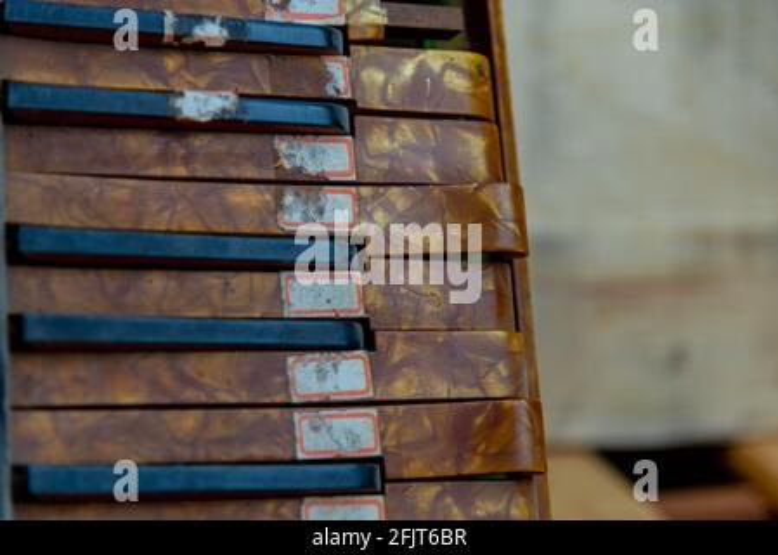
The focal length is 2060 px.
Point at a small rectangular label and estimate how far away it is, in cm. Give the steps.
Location: (337, 434)
Edges: (295, 436), (378, 432)
Apparent size = sqrt((378 - 295)^2 + (436 - 432)^2) = 83 px
Physical size ≈ 2.2 cm
Distance from the camera = focal length * physical size / apparent size = 2060 * 2.2 / 83 = 54.6 cm
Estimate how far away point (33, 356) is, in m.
0.526
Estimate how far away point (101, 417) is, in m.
0.528
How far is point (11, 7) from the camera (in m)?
0.544
